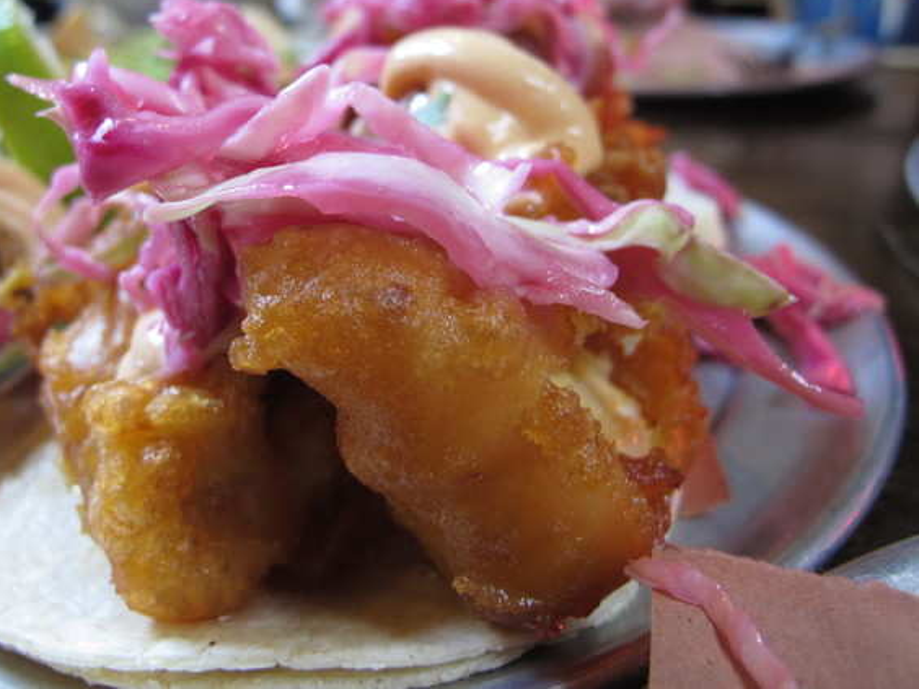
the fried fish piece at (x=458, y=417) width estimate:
41 mm
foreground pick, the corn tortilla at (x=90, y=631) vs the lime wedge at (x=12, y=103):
The corn tortilla
